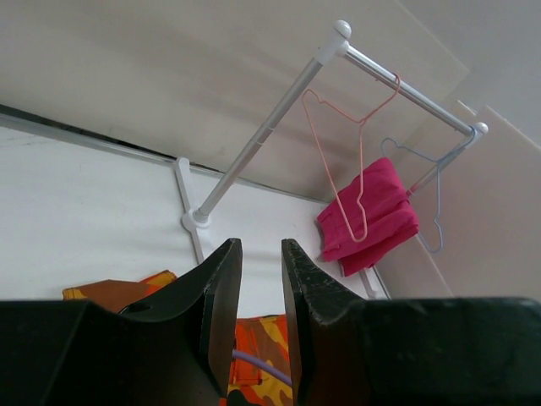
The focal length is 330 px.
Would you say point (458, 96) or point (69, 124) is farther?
point (458, 96)

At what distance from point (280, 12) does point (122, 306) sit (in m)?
0.611

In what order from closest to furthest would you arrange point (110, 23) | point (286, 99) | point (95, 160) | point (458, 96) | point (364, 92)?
point (286, 99), point (110, 23), point (95, 160), point (364, 92), point (458, 96)

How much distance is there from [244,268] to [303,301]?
26.06 inches

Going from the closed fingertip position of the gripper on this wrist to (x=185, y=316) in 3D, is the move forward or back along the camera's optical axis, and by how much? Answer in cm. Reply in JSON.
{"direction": "back", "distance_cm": 8.3}

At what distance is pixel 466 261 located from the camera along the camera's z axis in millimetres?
861

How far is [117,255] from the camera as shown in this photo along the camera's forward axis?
58.3 cm

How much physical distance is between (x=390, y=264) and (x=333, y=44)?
752 mm

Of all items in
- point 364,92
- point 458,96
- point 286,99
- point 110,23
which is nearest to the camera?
point 286,99

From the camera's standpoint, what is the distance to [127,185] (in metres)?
0.694

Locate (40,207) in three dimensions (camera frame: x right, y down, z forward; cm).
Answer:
(-39.7, 0.0, 56.1)

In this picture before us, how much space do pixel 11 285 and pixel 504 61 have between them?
1.191 metres

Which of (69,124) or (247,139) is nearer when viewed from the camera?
(69,124)

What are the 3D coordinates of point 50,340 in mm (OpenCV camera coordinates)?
(-21, 13, 31)

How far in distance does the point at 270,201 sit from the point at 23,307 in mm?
908

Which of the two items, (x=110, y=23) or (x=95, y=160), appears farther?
(x=95, y=160)

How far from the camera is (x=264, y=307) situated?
2.256 ft

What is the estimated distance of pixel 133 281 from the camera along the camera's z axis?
57.0 centimetres

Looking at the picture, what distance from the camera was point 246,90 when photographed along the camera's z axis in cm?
76.5

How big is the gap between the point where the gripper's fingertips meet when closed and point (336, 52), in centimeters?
43.4

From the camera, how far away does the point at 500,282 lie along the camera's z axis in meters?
0.791

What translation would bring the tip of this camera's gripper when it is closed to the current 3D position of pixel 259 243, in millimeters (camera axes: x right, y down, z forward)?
(-28, 69, 655)

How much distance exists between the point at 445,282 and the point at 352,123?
50.6 centimetres

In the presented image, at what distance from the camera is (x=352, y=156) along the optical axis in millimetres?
1031

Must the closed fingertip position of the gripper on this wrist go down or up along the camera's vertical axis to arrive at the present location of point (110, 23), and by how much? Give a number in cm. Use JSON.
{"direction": "up", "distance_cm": 34.9}

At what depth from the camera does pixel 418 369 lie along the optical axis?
29mm

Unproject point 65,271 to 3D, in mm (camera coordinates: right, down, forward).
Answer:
(-327, 101, 517)
